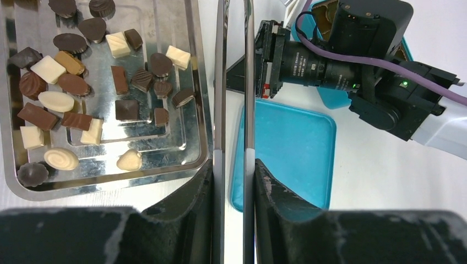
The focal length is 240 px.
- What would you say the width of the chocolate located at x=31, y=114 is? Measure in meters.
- 0.022 m
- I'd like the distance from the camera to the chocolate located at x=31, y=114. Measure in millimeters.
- 289 mm
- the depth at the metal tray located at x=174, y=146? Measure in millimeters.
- 358 mm
